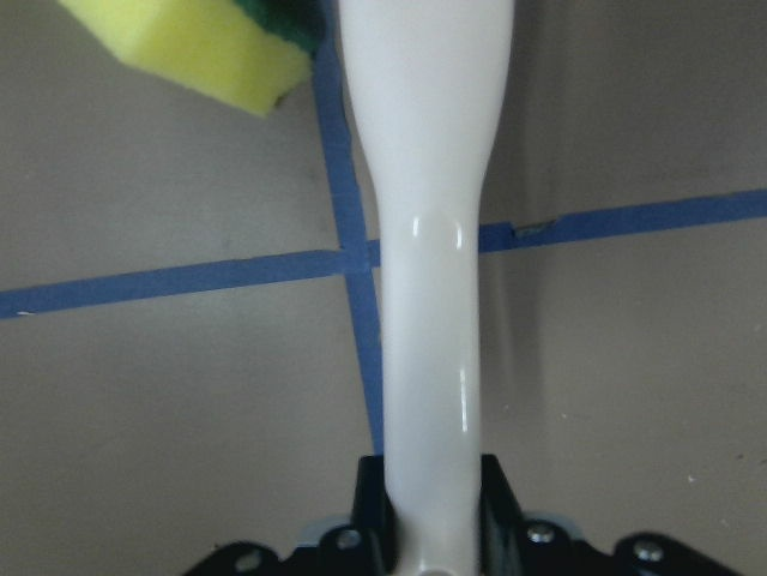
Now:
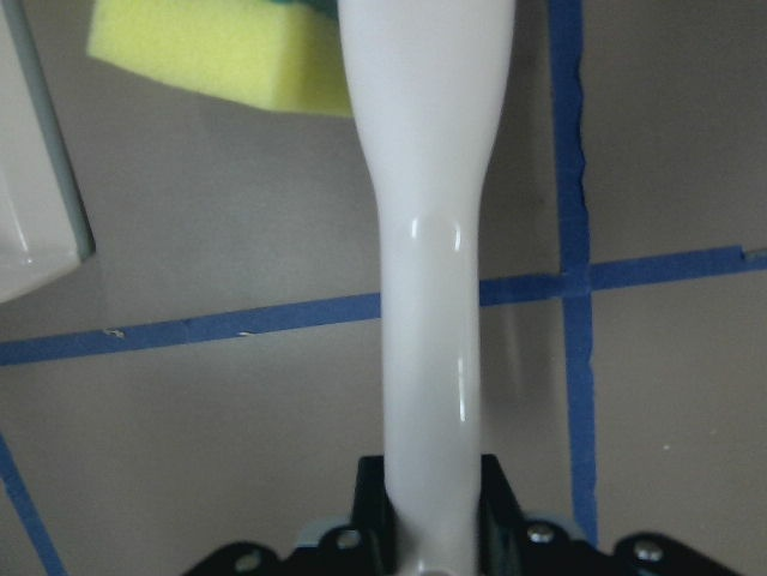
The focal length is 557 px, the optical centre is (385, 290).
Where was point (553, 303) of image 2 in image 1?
[336, 279]
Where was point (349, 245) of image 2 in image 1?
[122, 220]
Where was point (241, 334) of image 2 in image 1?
[21, 313]
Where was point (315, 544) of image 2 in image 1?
on the gripper
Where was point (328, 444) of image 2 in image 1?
[126, 428]
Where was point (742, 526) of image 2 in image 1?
[544, 500]
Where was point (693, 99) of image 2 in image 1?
hidden
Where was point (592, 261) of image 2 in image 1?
[368, 237]
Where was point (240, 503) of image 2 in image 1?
[42, 491]
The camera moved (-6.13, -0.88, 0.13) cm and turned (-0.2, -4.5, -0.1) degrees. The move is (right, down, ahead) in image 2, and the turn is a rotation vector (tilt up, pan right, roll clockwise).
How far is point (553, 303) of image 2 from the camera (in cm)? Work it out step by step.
In image 1: (336, 279)
Lens distortion: small
Corrected for the turn = (336, 279) rotated by (0.2, 4.5, 0.1) degrees = (380, 277)
Shift in x = 380 - 553 = -173 px
Pixels from centre = 380 - 385 = -5 px
Depth = (focal length * move right - pixels from centre * move ahead) / shift = (557 * (-6.13) - (-5) * 0.13) / (-173) = (-3414.41 - (-0.65)) / (-173) = -3413.76 / (-173) = 19.7 cm
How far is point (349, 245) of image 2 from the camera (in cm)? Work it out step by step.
In image 1: (122, 220)
Lens distortion: small
Corrected for the turn = (122, 220) rotated by (0.2, 4.5, 0.1) degrees = (174, 220)
Shift in x = 174 - 349 = -175 px
Pixels from centre = 174 - 385 = -211 px
Depth = (focal length * move right - pixels from centre * move ahead) / shift = (557 * (-6.13) - (-211) * 0.13) / (-175) = (-3414.41 - (-27.43)) / (-175) = -3386.98 / (-175) = 19.4 cm
